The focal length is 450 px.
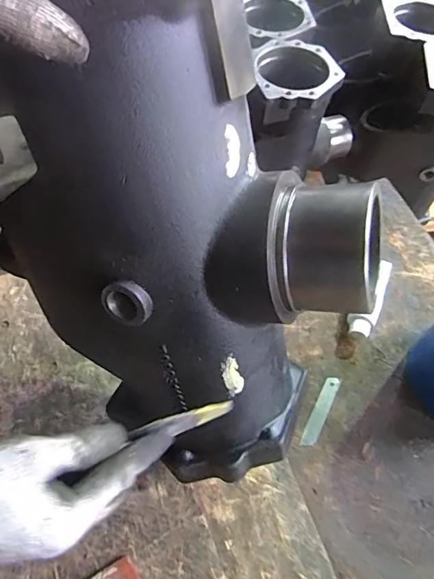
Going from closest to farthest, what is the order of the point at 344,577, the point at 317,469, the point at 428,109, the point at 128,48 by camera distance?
the point at 128,48
the point at 344,577
the point at 317,469
the point at 428,109

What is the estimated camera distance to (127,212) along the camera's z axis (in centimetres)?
30.6

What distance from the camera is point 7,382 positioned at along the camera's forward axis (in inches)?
22.76

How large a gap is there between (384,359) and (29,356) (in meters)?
0.476

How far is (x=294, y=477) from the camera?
53.7cm

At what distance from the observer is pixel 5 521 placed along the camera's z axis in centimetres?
26.6

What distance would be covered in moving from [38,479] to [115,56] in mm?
256

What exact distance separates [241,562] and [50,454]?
0.308 metres

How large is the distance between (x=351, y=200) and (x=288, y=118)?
619 mm

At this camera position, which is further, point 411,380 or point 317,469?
point 411,380

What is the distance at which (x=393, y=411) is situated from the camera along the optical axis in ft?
1.911

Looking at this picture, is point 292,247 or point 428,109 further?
point 428,109

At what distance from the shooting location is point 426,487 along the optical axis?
53.6 centimetres

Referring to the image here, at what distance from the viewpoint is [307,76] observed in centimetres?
88.6

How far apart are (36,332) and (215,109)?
0.445 meters

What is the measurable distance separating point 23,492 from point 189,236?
193 millimetres

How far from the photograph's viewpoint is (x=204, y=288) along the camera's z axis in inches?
13.42

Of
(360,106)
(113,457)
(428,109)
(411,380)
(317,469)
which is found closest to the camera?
(113,457)

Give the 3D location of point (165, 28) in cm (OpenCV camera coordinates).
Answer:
(-2.9, -14.9, 25.8)

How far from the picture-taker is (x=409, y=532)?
1.677 ft

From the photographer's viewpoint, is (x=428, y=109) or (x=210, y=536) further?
(x=428, y=109)

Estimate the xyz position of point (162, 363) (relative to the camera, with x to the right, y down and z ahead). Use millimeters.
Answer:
(-45, 62, 377)

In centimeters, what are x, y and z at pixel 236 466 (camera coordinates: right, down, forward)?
(1.8, 16.6, 42.4)
